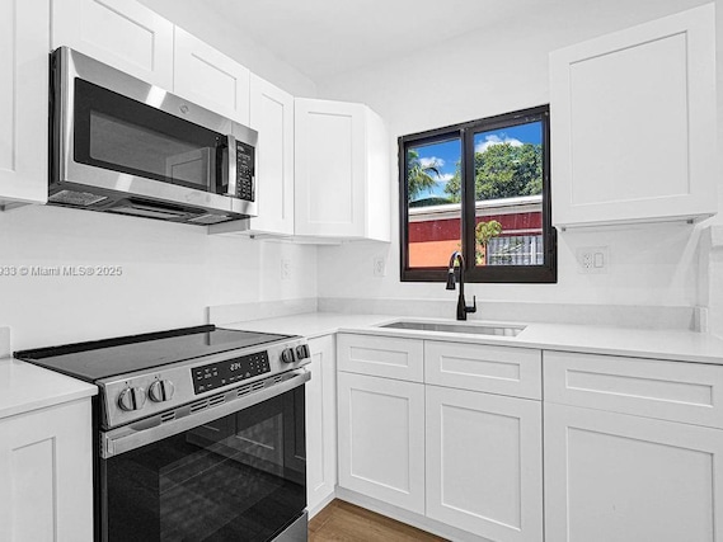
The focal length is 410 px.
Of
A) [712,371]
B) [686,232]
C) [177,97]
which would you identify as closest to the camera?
[712,371]

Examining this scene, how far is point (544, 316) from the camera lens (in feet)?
7.11

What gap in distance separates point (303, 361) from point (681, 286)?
176cm

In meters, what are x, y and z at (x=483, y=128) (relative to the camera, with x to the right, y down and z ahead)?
(0.72, -0.84, 2.40)

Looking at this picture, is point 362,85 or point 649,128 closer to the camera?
point 649,128

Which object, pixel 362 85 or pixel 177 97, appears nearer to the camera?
pixel 177 97

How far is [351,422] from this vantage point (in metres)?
2.05

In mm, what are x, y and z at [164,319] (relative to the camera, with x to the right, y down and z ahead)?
(-936, 230, 1928)

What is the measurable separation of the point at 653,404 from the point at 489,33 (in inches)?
82.1

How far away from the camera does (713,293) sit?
5.74ft

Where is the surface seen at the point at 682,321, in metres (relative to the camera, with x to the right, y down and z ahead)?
(1.48, 0.23, 1.86)

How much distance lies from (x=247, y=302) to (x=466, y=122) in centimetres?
170

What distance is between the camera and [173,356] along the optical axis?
1.40 meters

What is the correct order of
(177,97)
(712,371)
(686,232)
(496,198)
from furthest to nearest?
(496,198), (686,232), (177,97), (712,371)

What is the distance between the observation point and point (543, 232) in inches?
88.3

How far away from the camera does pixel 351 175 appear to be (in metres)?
2.38

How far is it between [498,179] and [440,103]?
2.00 ft

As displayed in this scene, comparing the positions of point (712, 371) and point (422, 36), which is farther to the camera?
point (422, 36)

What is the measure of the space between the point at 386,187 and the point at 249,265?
1.01 m

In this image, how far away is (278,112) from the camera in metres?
2.15

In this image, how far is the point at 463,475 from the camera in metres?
1.75

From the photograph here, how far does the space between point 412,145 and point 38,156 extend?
2.03 metres

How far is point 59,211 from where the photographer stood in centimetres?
156
